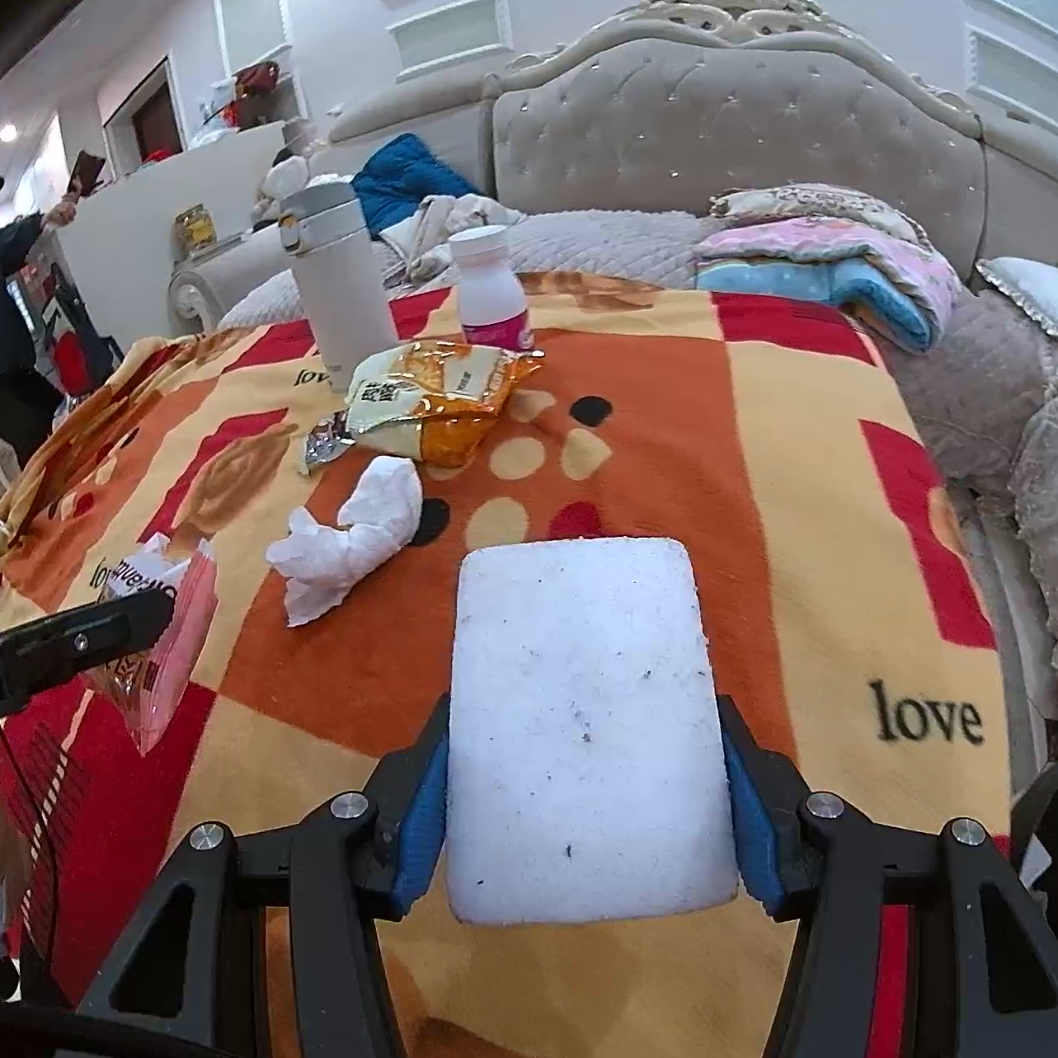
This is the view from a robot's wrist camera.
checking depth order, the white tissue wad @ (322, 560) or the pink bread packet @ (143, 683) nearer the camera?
the pink bread packet

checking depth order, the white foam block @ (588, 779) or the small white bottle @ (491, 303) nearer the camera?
the white foam block

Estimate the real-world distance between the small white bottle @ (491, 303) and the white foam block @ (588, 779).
roughly 12.3 inches

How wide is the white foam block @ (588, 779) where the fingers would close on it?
roughly 2.2 inches

